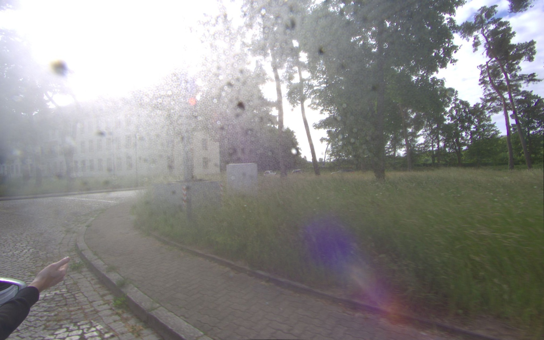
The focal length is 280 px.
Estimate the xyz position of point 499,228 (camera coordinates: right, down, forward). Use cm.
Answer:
(251, 56, 308)

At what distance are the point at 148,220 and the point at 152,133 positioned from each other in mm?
41653

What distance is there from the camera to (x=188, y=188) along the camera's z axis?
20.1 ft

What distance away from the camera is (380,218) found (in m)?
3.98

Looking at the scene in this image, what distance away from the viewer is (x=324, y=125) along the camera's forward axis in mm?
18001

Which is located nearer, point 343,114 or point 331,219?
point 331,219

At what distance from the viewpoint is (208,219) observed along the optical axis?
20.6 feet

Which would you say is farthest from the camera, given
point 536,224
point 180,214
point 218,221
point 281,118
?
point 281,118

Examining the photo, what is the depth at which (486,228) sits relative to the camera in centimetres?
321

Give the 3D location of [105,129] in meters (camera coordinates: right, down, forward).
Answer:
(-30.42, -8.08, 50.64)

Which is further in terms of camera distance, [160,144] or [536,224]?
[160,144]

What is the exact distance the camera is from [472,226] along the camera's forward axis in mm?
3347

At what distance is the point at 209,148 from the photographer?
56.0 metres

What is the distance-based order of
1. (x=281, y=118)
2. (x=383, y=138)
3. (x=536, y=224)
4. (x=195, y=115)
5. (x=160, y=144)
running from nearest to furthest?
(x=536, y=224) → (x=195, y=115) → (x=383, y=138) → (x=281, y=118) → (x=160, y=144)

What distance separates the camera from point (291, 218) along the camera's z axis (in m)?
4.86

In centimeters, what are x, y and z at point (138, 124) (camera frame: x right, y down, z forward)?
(-2202, -803, 4566)

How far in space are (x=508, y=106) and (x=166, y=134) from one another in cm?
5228

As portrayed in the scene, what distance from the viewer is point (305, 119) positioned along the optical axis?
3318cm

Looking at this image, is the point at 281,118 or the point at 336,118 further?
the point at 281,118

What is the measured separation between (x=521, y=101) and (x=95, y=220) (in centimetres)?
5437

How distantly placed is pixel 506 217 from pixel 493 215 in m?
0.18

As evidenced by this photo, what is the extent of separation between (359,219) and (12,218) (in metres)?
12.0

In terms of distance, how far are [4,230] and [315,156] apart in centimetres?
2794
